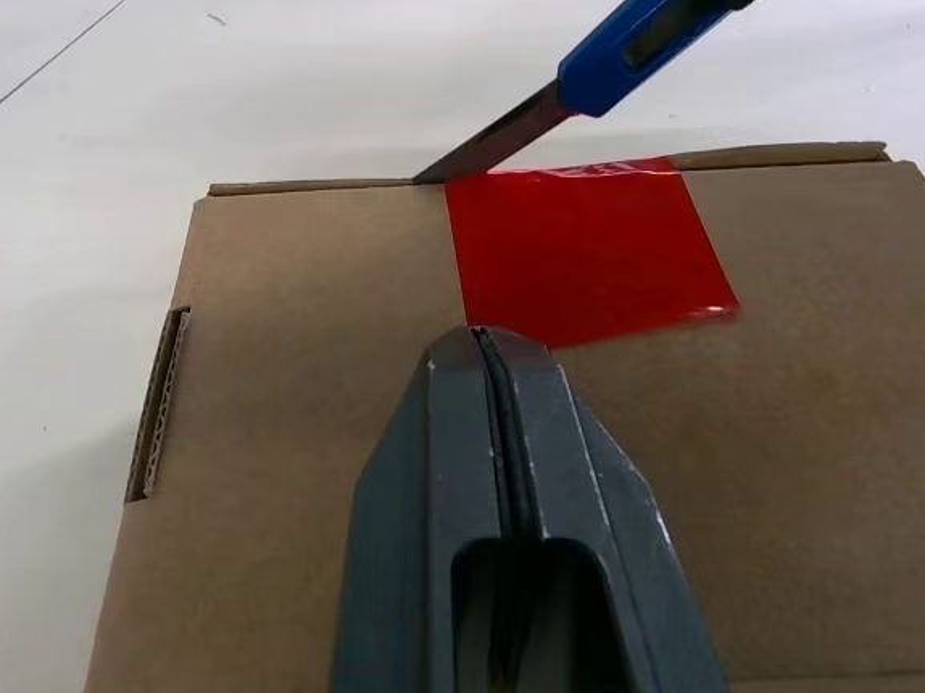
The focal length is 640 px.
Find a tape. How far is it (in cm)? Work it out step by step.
Position in the image: (585, 250)
Edge pixels: (460, 271), (705, 231)
Apparent span = sqrt((705 - 460)^2 + (271 - 231)^2) = 248 px
True span ≈ 4.8 cm
Depth = focal length * true span / apparent span = 640 * 4.8 / 248 = 12.4 cm
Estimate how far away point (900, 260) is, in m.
0.116
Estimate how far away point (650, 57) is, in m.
0.112
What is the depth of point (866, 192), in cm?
12.7
